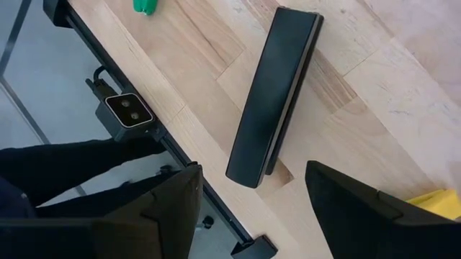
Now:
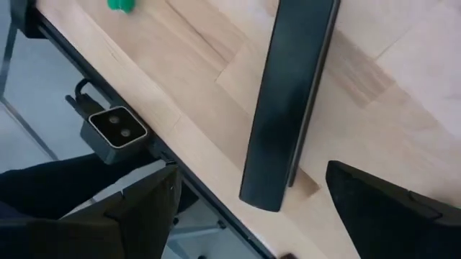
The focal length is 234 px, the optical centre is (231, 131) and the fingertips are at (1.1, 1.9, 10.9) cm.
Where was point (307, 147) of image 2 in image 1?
[285, 143]
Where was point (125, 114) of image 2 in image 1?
[135, 99]
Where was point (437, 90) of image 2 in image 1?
[388, 105]
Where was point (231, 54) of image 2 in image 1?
[231, 59]
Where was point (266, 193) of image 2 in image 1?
[247, 172]
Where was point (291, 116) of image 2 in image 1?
[273, 114]
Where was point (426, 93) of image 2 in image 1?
[380, 107]
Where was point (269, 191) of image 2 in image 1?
[249, 171]
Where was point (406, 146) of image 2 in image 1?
[363, 147]
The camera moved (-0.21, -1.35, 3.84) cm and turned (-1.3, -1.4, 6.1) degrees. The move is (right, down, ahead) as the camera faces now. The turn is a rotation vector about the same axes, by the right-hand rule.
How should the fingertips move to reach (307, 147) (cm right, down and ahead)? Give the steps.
Same point in image 1: (285, 143)
Lens distortion: small
Without the rotation = (285, 143) rotated by (1.3, 1.4, -6.1) degrees = (292, 132)
Disparity in x = 292 - 307 = -15 px
Pixels from centre = 292 - 231 = 61 px
Depth = (focal length * move right - pixels from centre * move ahead) / disparity = (234 * (-0.21) - 61 * 3.84) / (-15) = (-49.14 - 234.24) / (-15) = -283.38 / (-15) = 18.9 cm
Right of the camera = (x - centre x) * depth / focal length = (307 - 231) * 18.9 / 234 = 6.1 cm
Down from the camera = (y - centre y) * depth / focal length = (147 - 131) * 18.9 / 234 = 1.3 cm
Offset = (right, down, depth) - fingertips = (6.1, 1.3, 18.9) - (1.1, 1.9, 10.9) = (5.0, -0.6, 8.0) cm
Would the fingertips close on that exact spot? no
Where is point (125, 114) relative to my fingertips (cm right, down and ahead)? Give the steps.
Same point in image 1: (135, 99)
Lens distortion: small
Without the rotation = (135, 99) rotated by (1.3, 1.4, -6.1) degrees = (138, 104)
Disparity in x = 138 - 125 = 13 px
Pixels from centre = 138 - 231 = -93 px
Depth = (focal length * move right - pixels from centre * move ahead) / disparity = (234 * (-0.21) - (-93) * 3.84) / 13 = (-49.14 - (-357.12)) / 13 = 307.98 / 13 = 23.7 cm
Right of the camera = (x - centre x) * depth / focal length = (125 - 231) * 23.7 / 234 = -10.7 cm
Down from the camera = (y - centre y) * depth / focal length = (114 - 131) * 23.7 / 234 = -1.7 cm
Offset = (right, down, depth) - fingertips = (-10.7, -1.7, 23.7) - (1.1, 1.9, 10.9) = (-11.8, -3.6, 12.8) cm
Would the fingertips close on that exact spot? no
